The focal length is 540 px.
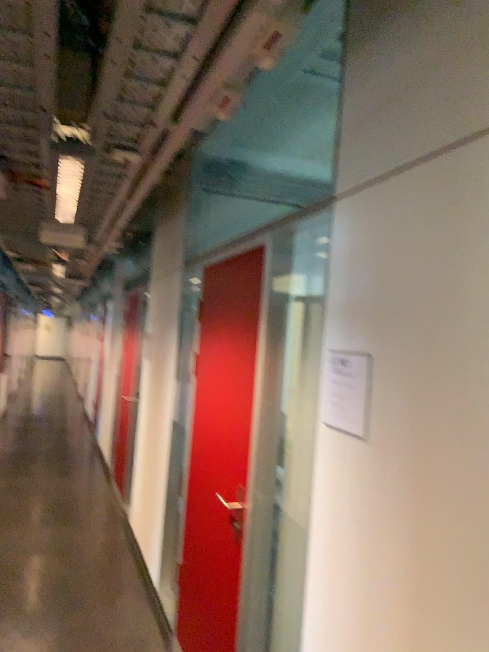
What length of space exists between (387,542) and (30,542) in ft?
12.5

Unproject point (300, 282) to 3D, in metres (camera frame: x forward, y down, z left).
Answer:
(2.02, -0.14, -0.21)

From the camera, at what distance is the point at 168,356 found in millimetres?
4152

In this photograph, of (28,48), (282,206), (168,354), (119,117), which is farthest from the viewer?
(282,206)

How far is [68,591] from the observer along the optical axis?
357cm

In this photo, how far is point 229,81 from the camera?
1236 mm

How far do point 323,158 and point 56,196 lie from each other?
7.64ft

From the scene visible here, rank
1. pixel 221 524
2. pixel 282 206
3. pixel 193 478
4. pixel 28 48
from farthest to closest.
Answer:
pixel 282 206 → pixel 193 478 → pixel 221 524 → pixel 28 48

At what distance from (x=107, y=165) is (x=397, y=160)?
1.02 m

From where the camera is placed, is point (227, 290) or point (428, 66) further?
point (227, 290)

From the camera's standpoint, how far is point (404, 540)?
1.19m

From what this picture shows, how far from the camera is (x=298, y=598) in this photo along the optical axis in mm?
1911

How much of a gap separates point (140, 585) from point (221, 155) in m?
3.01

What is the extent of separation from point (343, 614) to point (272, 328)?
1.02 meters

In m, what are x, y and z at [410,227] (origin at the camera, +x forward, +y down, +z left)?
(1.27, -0.22, -0.39)

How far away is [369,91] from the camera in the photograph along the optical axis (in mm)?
1552

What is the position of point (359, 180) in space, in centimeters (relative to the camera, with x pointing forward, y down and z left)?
(156, -40, -33)

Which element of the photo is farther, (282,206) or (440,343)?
(282,206)

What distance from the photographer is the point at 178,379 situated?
12.6 feet

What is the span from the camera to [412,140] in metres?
1.30

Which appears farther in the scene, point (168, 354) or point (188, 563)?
point (168, 354)

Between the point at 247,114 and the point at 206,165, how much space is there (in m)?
0.49

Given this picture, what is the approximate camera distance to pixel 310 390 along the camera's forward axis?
1.99 meters
